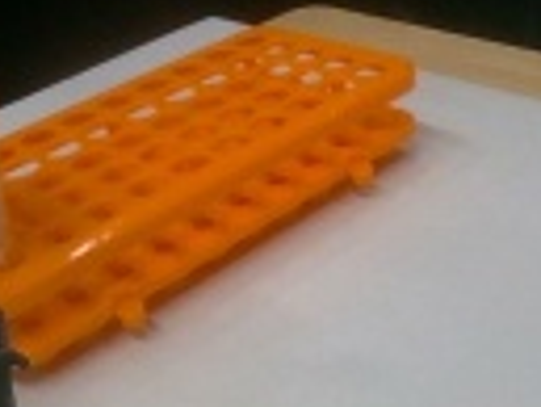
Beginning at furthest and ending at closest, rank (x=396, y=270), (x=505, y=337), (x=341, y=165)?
(x=341, y=165), (x=396, y=270), (x=505, y=337)

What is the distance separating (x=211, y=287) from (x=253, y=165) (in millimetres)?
55

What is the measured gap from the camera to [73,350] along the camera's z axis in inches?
14.75

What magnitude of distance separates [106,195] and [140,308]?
50 mm

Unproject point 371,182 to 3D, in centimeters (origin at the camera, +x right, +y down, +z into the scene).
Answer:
(5.1, -1.0, 45.1)

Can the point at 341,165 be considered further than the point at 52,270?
Yes

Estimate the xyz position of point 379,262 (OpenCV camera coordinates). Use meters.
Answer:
(0.048, 0.026, 0.391)

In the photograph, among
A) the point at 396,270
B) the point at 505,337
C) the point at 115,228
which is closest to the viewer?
the point at 505,337

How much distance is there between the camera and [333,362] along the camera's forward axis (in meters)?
0.339

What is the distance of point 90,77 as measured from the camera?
2.105ft

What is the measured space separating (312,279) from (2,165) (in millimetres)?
152

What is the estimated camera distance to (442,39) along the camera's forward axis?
2.135 feet

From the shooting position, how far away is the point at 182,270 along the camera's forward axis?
38.3 centimetres

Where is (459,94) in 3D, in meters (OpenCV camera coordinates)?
(0.109, -0.061, 0.523)

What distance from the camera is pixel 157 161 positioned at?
40.3 cm

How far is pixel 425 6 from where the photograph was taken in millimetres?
1693

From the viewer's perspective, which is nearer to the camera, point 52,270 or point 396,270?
point 52,270

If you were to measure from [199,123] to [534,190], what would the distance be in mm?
159

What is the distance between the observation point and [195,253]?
387 mm

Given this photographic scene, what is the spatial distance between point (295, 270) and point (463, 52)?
0.288 metres

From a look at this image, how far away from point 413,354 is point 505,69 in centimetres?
30.7

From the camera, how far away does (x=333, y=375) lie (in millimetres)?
333
